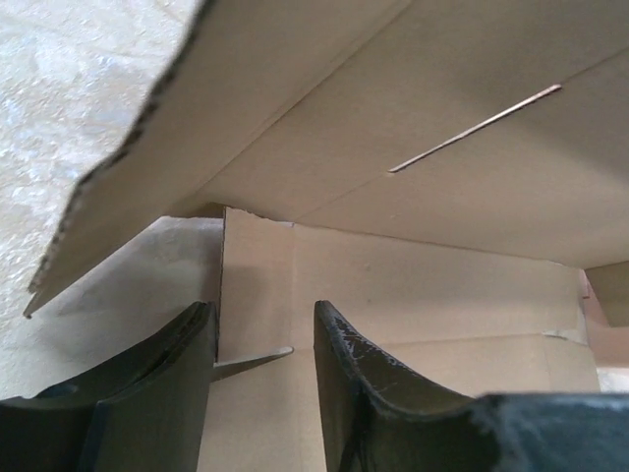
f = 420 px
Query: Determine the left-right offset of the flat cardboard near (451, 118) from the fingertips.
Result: 0.055 m to the right, roughly.
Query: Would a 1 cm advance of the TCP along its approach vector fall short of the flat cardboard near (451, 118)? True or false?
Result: True.
